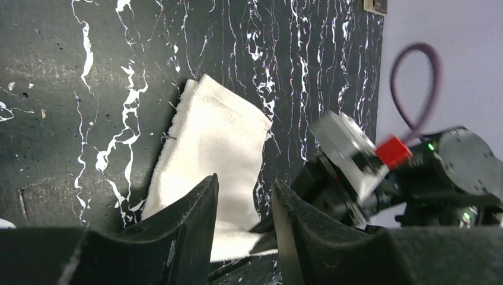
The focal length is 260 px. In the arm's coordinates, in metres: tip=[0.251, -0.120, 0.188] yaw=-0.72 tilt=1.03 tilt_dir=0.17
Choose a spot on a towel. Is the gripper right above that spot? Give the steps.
Towel: at (220, 127)
Going straight down, the gripper lands at: (126, 146)
Error right in the image: about 0.114 m
Error up in the image: about 0.015 m
Image right, in the arm's axes = (cos(yaw), sin(yaw)) = (cos(-0.72), sin(-0.72)) = (0.752, -0.659)
Image up, in the arm's axes = (-sin(yaw), cos(yaw)) = (0.659, 0.752)
Move = error right * image right + error up * image up = 0.114 * (0.752, -0.659) + 0.015 * (0.659, 0.752) = (0.096, -0.064) m
New position = tip + move = (0.251, -0.120) + (0.096, -0.064) = (0.347, -0.184) m
Distance to move = sqrt(0.096^2 + (-0.064)^2) = 0.115 m
Lined up (within 0.02 m)? 0.115 >= 0.02, so no
